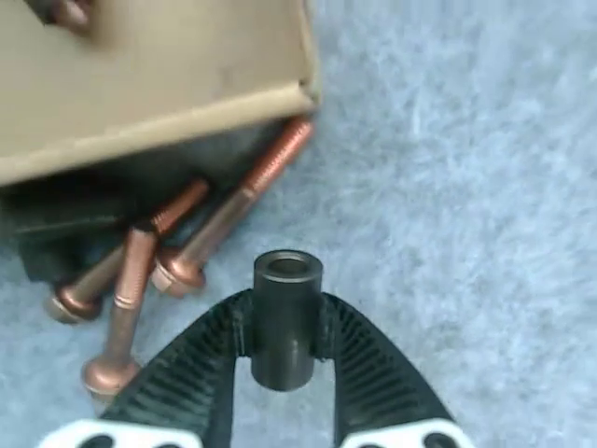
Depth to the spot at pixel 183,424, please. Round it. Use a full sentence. The range from the camera to the spot at pixel 183,424 is 8 cm.
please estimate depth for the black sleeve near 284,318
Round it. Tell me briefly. The depth of the black sleeve near 284,318 is 11 cm.
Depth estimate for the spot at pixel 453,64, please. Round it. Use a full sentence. The spot at pixel 453,64 lies at roughly 13 cm from the camera.
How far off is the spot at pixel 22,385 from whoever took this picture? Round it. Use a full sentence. In camera coordinates, the spot at pixel 22,385 has a depth of 18 cm.
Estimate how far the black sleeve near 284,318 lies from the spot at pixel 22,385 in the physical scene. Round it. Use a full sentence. The Euclidean distance from the spot at pixel 22,385 to the black sleeve near 284,318 measures 14 cm.
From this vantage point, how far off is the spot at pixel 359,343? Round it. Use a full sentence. From where the picture was taken, the spot at pixel 359,343 is about 10 cm away.
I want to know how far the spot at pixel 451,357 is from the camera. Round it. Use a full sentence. The spot at pixel 451,357 lies at roughly 16 cm from the camera.
